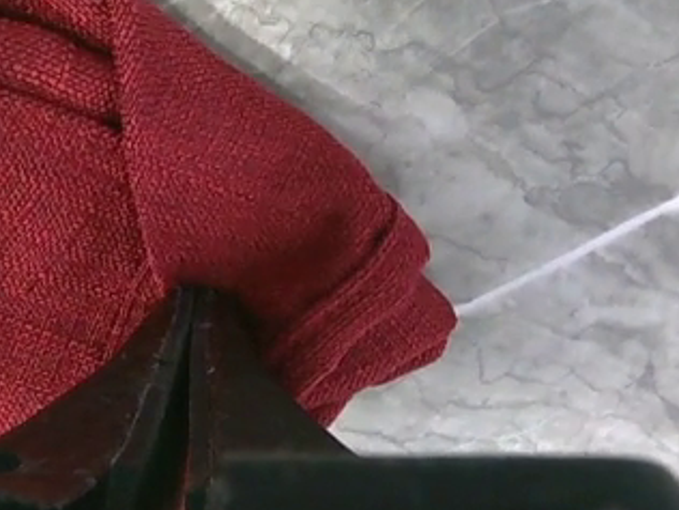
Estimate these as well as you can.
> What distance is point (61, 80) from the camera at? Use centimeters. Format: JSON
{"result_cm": 11.8}
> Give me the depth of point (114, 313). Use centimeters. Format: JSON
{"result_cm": 13.8}
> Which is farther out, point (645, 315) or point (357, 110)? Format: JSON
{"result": "point (645, 315)"}
